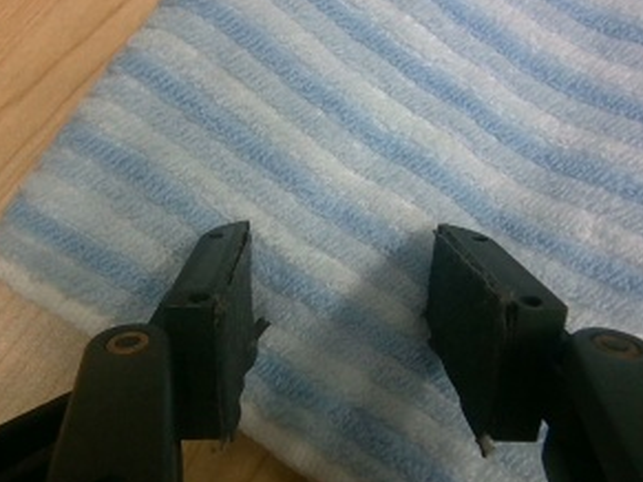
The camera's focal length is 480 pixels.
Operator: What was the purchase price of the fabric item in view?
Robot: The photo cannot tell.
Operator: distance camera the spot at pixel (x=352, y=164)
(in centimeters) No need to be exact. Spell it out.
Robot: Twelve centimetres.
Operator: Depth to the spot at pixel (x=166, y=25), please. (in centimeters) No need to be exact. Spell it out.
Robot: Twelve centimetres.
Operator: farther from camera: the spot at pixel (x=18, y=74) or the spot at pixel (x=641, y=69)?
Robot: The spot at pixel (x=641, y=69).
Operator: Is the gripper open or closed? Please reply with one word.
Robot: Open
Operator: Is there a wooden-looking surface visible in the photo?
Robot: Yes, a surface with a wood-like appearance is visible.
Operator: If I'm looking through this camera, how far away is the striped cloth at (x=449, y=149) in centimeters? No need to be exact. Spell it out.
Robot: Thirteen centimetres.
